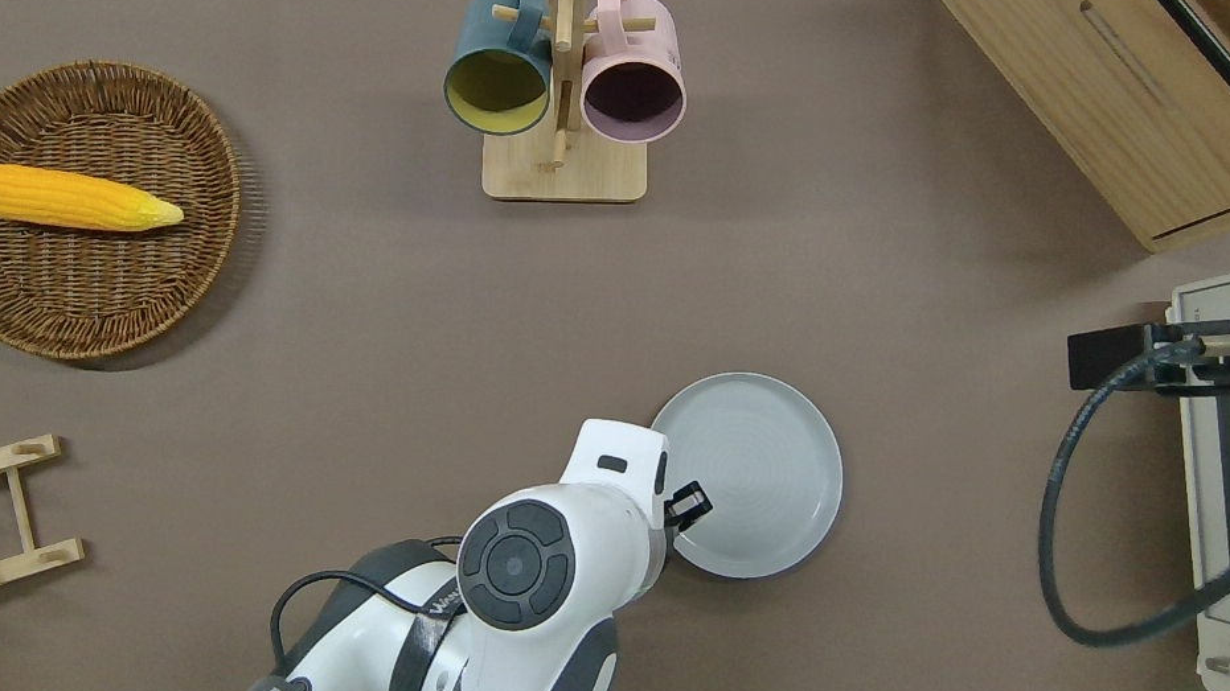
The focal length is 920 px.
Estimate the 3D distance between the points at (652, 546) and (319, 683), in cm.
22.8
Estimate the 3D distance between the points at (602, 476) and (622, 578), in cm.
9.7
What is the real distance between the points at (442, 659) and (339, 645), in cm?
6.2
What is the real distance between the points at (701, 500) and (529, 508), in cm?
26.0
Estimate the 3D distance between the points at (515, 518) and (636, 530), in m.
0.119
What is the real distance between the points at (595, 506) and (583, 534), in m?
0.040
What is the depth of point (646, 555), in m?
0.615
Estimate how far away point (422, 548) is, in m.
0.611
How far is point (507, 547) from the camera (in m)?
0.516
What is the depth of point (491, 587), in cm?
51.1
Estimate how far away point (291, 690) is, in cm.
51.3
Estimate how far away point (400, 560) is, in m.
0.592
